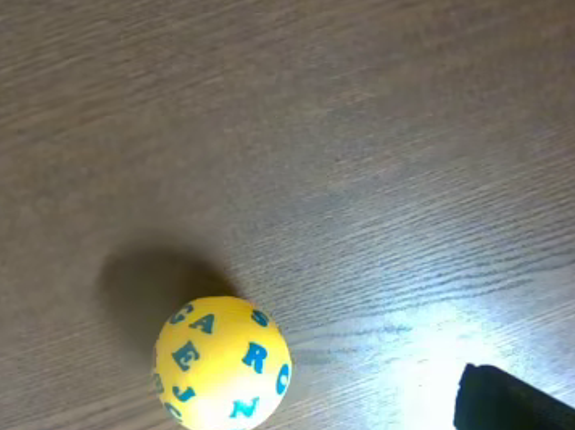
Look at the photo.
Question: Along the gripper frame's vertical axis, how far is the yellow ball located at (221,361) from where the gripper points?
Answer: 88 millimetres down

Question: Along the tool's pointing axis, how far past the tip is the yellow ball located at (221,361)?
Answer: 105 millimetres

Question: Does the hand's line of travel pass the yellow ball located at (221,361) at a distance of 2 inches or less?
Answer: no

